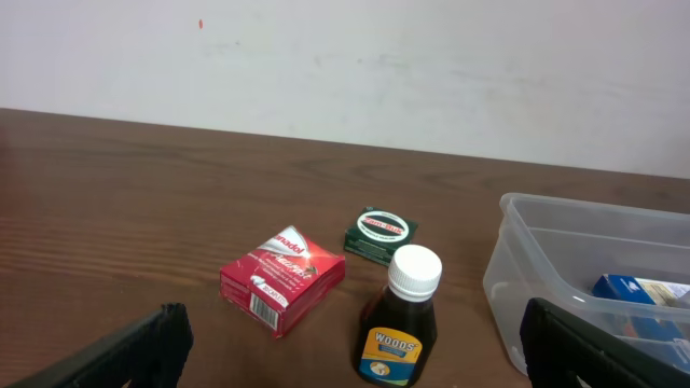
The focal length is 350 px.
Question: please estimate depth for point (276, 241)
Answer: 319mm

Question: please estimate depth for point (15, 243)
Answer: 332mm

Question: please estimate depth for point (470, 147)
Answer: 623mm

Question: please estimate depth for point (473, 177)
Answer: 570mm

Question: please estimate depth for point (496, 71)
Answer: 555mm

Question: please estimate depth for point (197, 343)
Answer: 267mm

